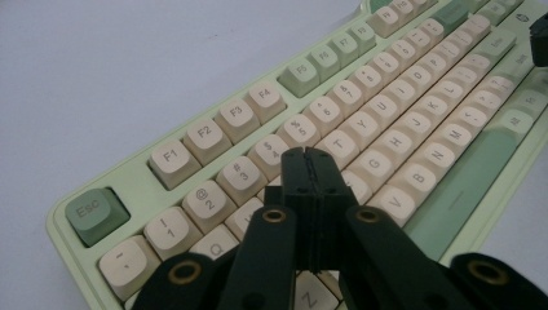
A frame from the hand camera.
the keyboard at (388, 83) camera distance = 170 mm
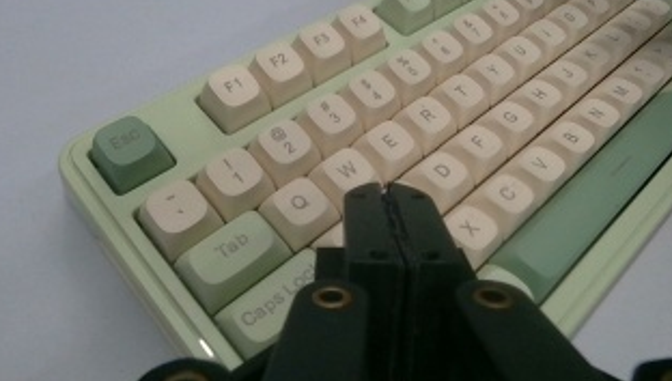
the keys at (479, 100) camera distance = 168 mm
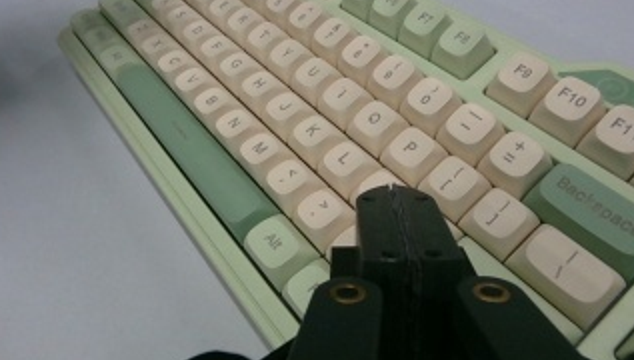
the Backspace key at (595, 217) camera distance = 116 mm
